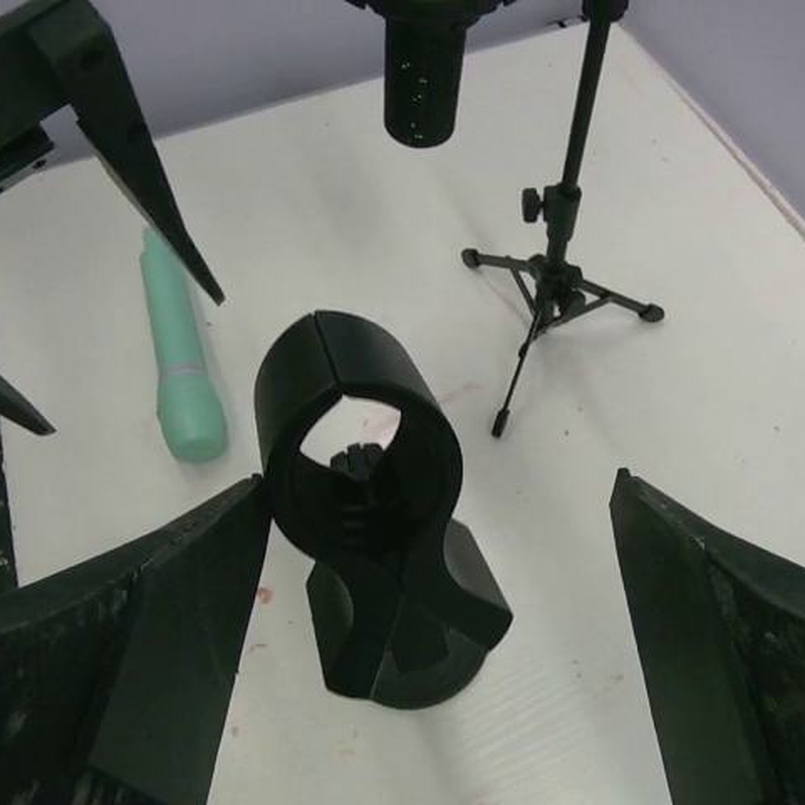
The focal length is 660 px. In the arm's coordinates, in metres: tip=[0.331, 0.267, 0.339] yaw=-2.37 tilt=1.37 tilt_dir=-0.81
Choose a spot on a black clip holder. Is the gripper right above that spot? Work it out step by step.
Black clip holder: pixel (408, 607)
Spot straight below the gripper: (440, 501)
Offset right in the picture ≈ -0.008 m
Offset up in the picture ≈ -0.020 m
Picture right, in the arm's axes = (cos(yaw), sin(yaw)) = (cos(-2.37), sin(-2.37)) = (-0.717, -0.697)
Picture up, in the arm's axes = (-sin(yaw), cos(yaw)) = (0.697, -0.717)
Move = offset right * picture right + offset up * picture up = -0.008 * (-0.717, -0.697) + (-0.020) * (0.697, -0.717) = (-0.008, 0.020) m
New position = tip + move = (0.331, 0.267) + (-0.008, 0.020) = (0.323, 0.287) m
Length of the move = sqrt((-0.008)^2 + 0.020^2) = 0.022 m
Lined up (within 0.02 m)? 0.022 >= 0.02, so no
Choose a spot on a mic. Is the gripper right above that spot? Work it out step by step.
Mic: pixel (423, 29)
Spot straight below the gripper: (440, 501)
Offset right in the picture ≈ -0.010 m
Offset up in the picture ≈ 0.235 m
Picture right, in the arm's axes = (cos(yaw), sin(yaw)) = (cos(-2.37), sin(-2.37)) = (-0.717, -0.697)
Picture up, in the arm's axes = (-sin(yaw), cos(yaw)) = (0.697, -0.717)
Move = offset right * picture right + offset up * picture up = -0.010 * (-0.717, -0.697) + 0.235 * (0.697, -0.717) = (0.171, -0.162) m
New position = tip + move = (0.331, 0.267) + (0.171, -0.162) = (0.502, 0.105) m
Length of the move = sqrt(0.171^2 + (-0.162)^2) = 0.236 m
Lined up (within 0.02 m)? 0.236 >= 0.02, so no
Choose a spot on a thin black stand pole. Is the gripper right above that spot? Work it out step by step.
Thin black stand pole: pixel (557, 301)
Spot straight below the gripper: (440, 501)
Offset right in the picture ≈ 0.081 m
Offset up in the picture ≈ 0.246 m
Picture right, in the arm's axes = (cos(yaw), sin(yaw)) = (cos(-2.37), sin(-2.37)) = (-0.717, -0.697)
Picture up, in the arm's axes = (-sin(yaw), cos(yaw)) = (0.697, -0.717)
Move = offset right * picture right + offset up * picture up = 0.081 * (-0.717, -0.697) + 0.246 * (0.697, -0.717) = (0.113, -0.233) m
New position = tip + move = (0.331, 0.267) + (0.113, -0.233) = (0.444, 0.034) m
Length of the move = sqrt(0.113^2 + (-0.233)^2) = 0.259 m
Lined up (within 0.02 m)? 0.259 >= 0.02, so no
